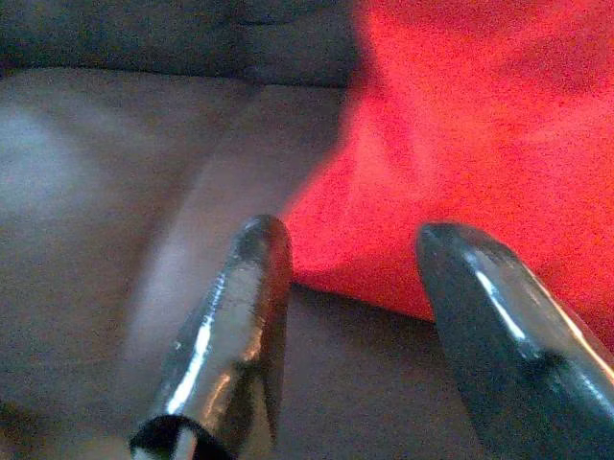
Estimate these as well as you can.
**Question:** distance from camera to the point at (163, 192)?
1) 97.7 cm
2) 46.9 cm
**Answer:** 2)

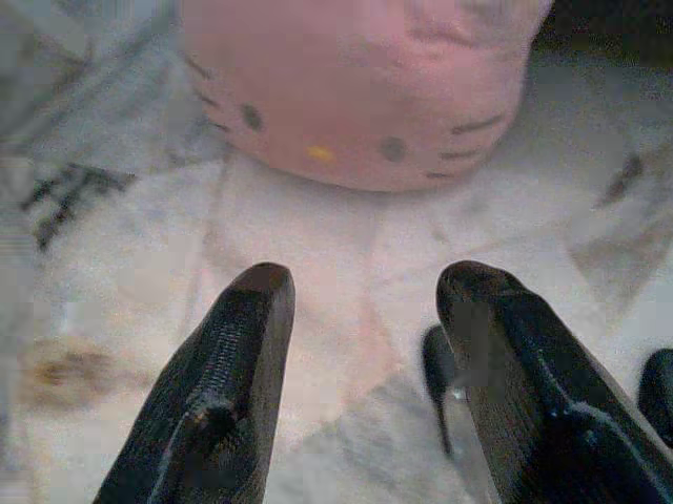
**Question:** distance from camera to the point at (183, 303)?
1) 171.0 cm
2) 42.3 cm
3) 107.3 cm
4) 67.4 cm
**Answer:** 4)

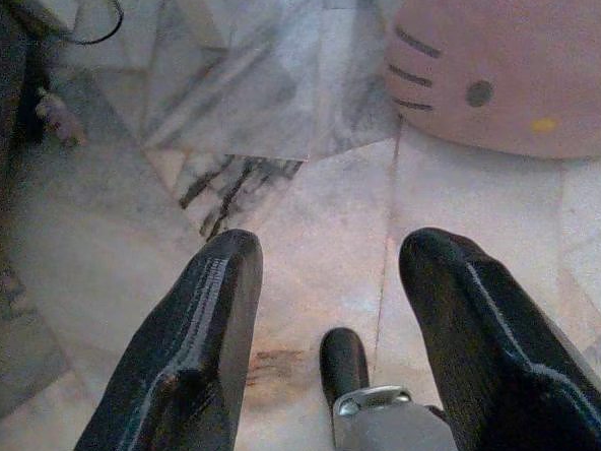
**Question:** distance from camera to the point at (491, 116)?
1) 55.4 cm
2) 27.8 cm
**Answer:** 1)

